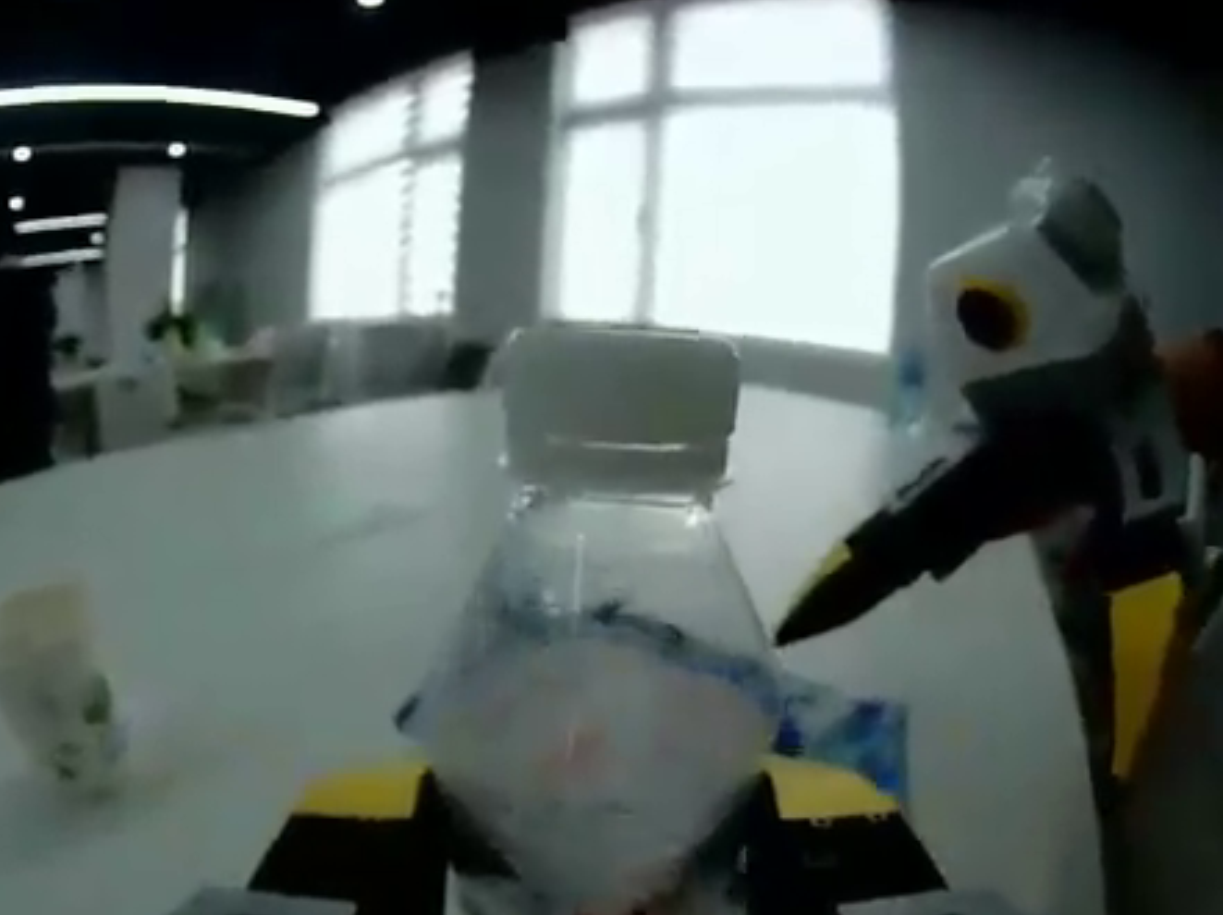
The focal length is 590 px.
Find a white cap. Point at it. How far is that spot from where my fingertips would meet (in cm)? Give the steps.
Where the fingertips would meet: at (577, 741), depth ≈ 12.4 cm
White cap: at (611, 406), depth ≈ 7.7 cm
Forward = object depth − fingertip depth = 7.7 − 12.4 = -4.7 cm
Right of the fingertips ≈ 0.5 cm
Down from the fingertips ≈ -6.5 cm
Straight-line distance = √(forward² + right² + down²) = √((-4.7)² + 0.5² + (-6.5)²) = 8.0 cm
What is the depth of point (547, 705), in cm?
7.7
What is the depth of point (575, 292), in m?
2.82
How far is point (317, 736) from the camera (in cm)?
24.3
